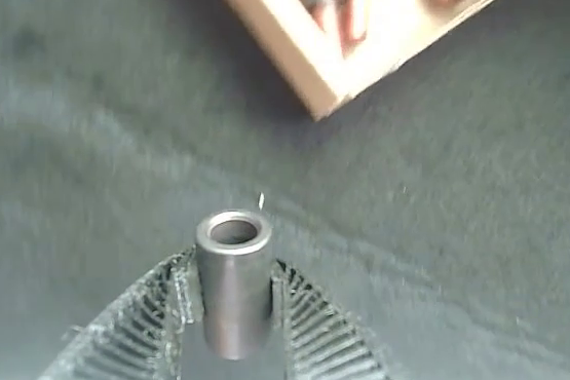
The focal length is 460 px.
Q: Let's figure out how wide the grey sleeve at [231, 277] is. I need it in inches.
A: Best guess: 0.7 in.
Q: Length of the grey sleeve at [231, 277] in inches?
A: It's 1.7 in long.
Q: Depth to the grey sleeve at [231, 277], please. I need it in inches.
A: Around 4.5 in.
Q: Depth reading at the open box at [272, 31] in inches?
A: Roughly 6.6 in.
